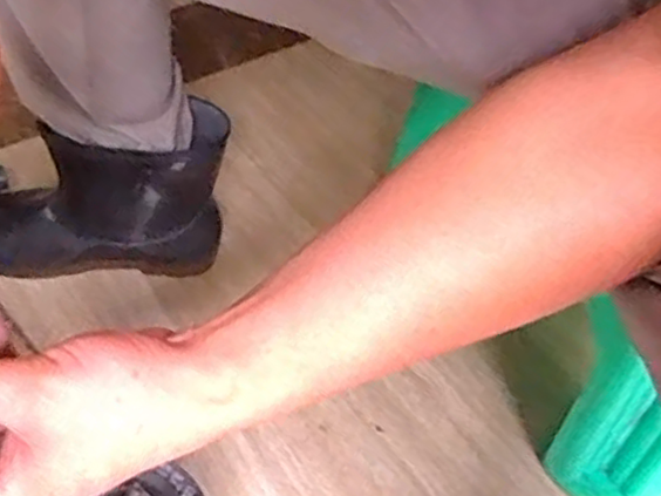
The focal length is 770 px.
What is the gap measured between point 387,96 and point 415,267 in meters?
0.59

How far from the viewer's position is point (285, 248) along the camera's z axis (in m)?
0.77

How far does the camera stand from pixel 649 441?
0.56 meters

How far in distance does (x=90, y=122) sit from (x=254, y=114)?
1.209 ft

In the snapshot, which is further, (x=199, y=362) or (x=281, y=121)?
(x=281, y=121)

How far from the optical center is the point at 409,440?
2.032ft

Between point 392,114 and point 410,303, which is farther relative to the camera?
point 392,114

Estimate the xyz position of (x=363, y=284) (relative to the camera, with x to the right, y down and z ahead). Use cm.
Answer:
(1.1, 1.4, 30.2)

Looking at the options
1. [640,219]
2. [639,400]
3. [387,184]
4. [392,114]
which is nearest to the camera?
[640,219]

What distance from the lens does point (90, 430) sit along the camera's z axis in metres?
0.28

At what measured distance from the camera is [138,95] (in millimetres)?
544

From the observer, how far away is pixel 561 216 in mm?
290

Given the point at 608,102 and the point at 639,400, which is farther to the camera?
the point at 639,400

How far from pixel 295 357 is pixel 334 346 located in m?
0.02

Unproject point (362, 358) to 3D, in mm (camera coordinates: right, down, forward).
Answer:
(11, 43, 305)

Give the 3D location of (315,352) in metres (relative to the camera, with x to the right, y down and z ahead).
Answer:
(-0.007, 0.041, 0.303)

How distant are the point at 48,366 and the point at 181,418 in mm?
54

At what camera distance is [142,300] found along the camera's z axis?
688 mm

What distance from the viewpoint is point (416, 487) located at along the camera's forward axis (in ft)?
1.96

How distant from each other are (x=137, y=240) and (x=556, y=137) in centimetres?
44.4

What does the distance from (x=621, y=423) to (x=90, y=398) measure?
0.41 m

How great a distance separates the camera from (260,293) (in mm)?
320

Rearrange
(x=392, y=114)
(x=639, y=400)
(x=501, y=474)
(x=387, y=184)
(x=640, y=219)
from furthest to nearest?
(x=392, y=114) → (x=501, y=474) → (x=639, y=400) → (x=387, y=184) → (x=640, y=219)
